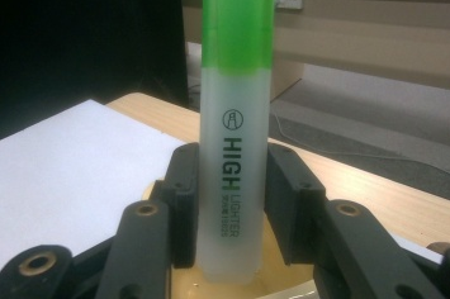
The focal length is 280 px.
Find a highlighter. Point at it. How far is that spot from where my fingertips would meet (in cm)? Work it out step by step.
Where the fingertips would meet: pixel (229, 162), depth ≈ 11.2 cm
Highlighter: pixel (236, 14), depth ≈ 8.3 cm
Forward = object depth - fingertip depth = 8.3 - 11.2 = -2.9 cm
Right of the fingertips ≈ 0.0 cm
Down from the fingertips ≈ -4.7 cm
Distance = √(forward² + right² + down²) = √((-2.9)² + 0.0² + (-4.7)²) = 5.5 cm
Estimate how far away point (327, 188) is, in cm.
31.7
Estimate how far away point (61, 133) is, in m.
0.41
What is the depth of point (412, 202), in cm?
29.7
